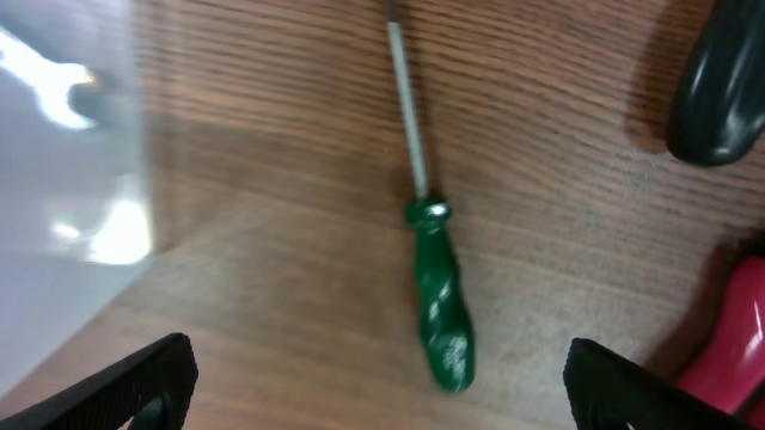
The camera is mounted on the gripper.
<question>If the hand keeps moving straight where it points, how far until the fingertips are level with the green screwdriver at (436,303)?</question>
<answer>0.033 m</answer>
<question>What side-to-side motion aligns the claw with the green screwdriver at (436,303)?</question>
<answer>right 0.019 m</answer>
